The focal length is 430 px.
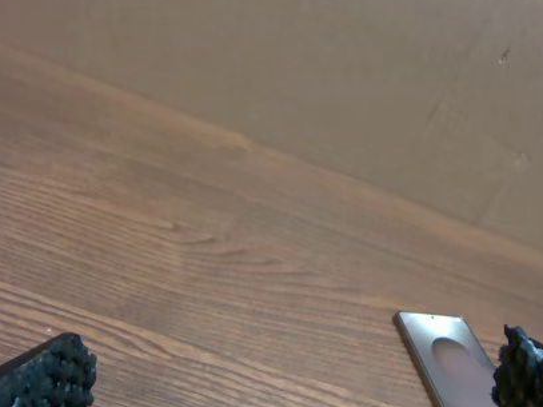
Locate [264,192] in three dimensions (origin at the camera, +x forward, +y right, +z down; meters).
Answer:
(0.510, -0.007, -0.013)

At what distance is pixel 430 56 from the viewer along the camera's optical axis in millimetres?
551

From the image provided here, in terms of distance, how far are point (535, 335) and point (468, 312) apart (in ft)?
0.273

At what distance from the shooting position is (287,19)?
0.552 m

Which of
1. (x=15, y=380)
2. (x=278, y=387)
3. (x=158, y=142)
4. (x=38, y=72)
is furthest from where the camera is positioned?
(x=38, y=72)

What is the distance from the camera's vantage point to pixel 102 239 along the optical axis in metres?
0.356

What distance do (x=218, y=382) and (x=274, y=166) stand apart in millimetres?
339

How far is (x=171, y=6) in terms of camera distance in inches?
22.10

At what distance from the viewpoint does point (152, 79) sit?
608 millimetres

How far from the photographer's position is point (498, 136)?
1.930 feet

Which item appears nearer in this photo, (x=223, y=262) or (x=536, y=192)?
(x=223, y=262)

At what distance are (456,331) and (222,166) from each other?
0.314 m

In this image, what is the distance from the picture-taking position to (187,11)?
562 millimetres

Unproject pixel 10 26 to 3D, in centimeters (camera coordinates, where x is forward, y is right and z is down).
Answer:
(59.8, -35.0, -23.8)

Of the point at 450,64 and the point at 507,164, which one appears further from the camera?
the point at 507,164

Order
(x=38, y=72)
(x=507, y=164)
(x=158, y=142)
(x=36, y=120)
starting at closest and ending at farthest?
1. (x=36, y=120)
2. (x=158, y=142)
3. (x=38, y=72)
4. (x=507, y=164)

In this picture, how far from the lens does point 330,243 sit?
1.526ft

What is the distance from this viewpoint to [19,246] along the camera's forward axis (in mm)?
324

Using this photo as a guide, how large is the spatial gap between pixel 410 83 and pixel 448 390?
15.41 inches

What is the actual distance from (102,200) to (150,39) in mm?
286

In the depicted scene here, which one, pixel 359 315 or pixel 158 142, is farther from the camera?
pixel 158 142

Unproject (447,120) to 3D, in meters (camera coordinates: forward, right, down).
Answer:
(0.587, 0.245, -0.115)

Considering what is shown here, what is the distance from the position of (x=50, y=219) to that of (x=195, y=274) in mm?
123
